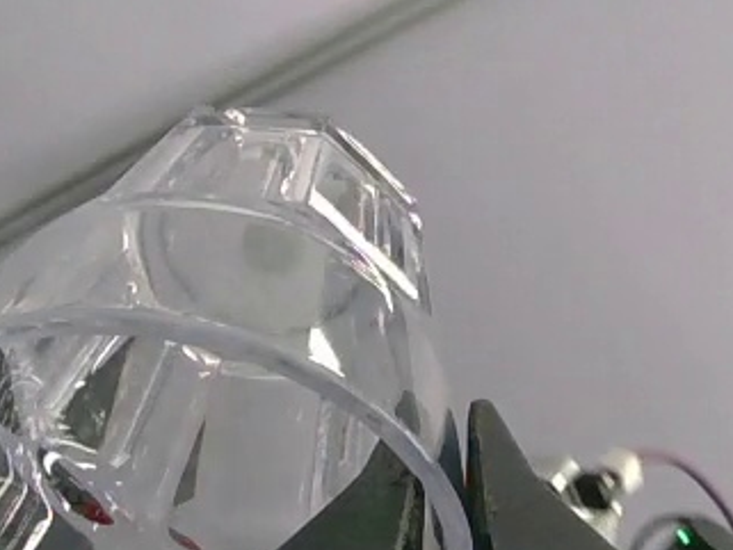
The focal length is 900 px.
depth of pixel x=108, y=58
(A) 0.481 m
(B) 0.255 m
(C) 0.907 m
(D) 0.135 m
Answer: C
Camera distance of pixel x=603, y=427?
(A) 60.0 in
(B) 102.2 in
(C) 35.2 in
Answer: C
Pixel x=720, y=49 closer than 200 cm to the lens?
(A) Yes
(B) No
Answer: A
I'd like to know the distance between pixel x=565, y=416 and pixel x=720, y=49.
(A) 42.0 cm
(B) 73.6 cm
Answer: A
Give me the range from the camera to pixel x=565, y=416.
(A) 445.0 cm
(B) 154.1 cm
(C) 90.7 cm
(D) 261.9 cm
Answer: C
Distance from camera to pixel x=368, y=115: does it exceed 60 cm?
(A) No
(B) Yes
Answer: B
